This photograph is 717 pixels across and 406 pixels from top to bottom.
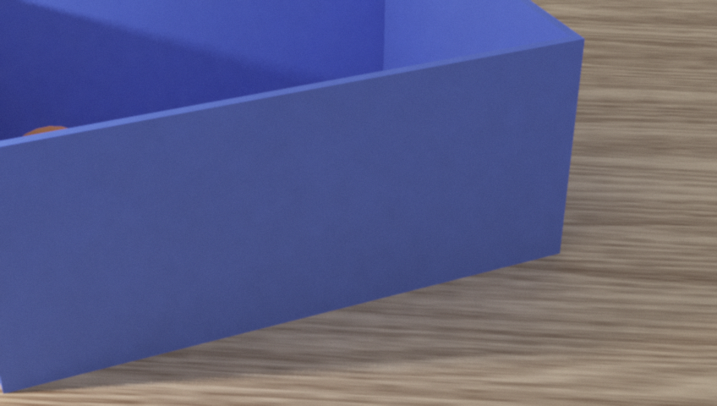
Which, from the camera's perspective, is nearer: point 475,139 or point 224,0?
point 475,139

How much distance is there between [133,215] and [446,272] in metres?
0.238

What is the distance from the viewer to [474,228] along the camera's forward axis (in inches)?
34.16

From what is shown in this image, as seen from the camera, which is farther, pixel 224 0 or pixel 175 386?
pixel 224 0

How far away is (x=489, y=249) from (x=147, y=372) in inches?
10.01

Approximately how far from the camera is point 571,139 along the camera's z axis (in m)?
0.864

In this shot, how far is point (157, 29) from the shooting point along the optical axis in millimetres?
1019

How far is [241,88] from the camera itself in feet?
3.539

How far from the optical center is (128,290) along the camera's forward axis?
77.5cm

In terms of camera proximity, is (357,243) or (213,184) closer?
(213,184)

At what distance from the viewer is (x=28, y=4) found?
0.965 meters

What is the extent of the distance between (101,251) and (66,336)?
62mm

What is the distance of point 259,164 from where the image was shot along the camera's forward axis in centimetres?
76.9

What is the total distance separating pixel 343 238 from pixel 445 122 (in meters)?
0.101

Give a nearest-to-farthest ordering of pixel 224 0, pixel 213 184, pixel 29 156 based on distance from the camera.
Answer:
pixel 29 156 < pixel 213 184 < pixel 224 0

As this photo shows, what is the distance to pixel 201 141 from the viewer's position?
0.744 metres

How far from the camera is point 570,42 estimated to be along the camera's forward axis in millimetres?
821

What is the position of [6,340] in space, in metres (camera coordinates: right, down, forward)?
(-0.212, 0.083, 0.756)

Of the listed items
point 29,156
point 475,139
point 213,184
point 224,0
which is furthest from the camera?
point 224,0

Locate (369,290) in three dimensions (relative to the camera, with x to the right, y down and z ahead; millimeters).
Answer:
(8, 60, 856)

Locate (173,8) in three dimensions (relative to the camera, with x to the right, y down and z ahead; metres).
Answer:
(-0.150, -0.157, 1.016)

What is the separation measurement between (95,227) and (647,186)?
1.515ft

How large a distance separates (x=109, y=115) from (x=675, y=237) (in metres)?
0.466
